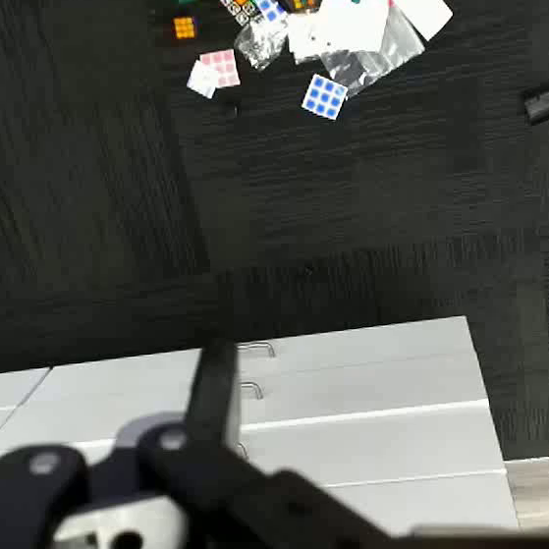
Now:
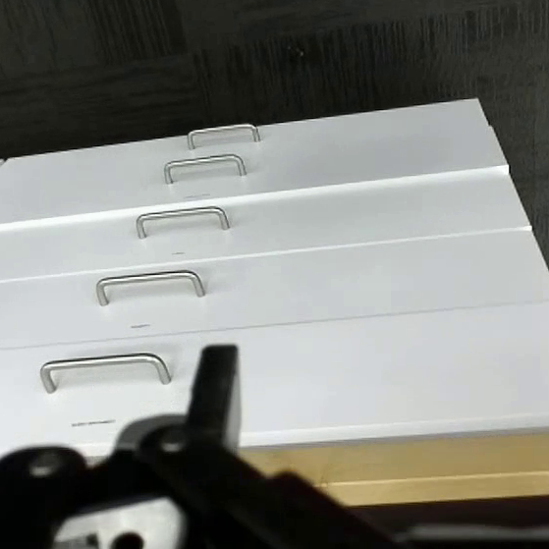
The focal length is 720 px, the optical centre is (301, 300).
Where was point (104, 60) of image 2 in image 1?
[139, 279]
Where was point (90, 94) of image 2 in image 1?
[127, 306]
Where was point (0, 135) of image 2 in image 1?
[46, 339]
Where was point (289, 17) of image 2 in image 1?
[299, 243]
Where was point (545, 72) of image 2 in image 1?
[525, 285]
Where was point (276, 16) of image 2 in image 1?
[288, 243]
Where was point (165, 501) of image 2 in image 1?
on the gripper
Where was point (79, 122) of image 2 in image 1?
[115, 328]
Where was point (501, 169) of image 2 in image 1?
[482, 401]
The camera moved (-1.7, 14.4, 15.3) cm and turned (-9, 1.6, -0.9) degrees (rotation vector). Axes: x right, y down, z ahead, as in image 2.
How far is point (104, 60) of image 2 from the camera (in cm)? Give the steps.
In image 1: (139, 279)
Lens distortion: small
Without the rotation = (139, 279) rotated by (9, -1.6, 0.9) degrees = (116, 161)
Shift in y = 161 - 60 = 101 px
Pixels from centre = 161 - 300 = -139 px
Depth = (focal length · move down - pixels from centre · move ahead) / shift = (720 · 14.4 - (-139) · 15.3) / 101 = (10368 - (-2126.7)) / 101 = 12494.7 / 101 = 123.7 cm
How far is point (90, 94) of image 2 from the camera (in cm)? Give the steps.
In image 1: (127, 306)
Lens distortion: small
Without the rotation = (127, 306) rotated by (9, -1.6, 0.9) degrees = (104, 189)
Shift in y = 189 - 94 = 95 px
Pixels from centre = 189 - 300 = -111 px
Depth = (focal length · move down - pixels from centre · move ahead) / shift = (720 · 14.4 - (-111) · 15.3) / 95 = (10368 - (-1698.3)) / 95 = 12066.3 / 95 = 127.0 cm
